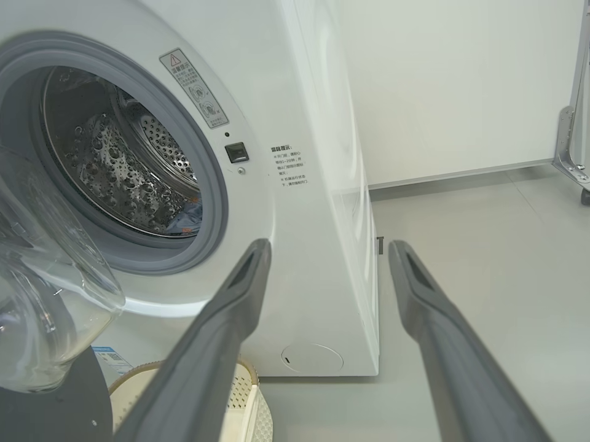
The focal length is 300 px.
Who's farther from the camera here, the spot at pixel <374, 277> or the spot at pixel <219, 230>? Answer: spot at pixel <374, 277>
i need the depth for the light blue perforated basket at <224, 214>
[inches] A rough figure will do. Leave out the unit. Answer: no light blue perforated basket in this image
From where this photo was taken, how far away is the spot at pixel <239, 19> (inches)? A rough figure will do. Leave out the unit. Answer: 9
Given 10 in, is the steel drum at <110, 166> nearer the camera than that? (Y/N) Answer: N
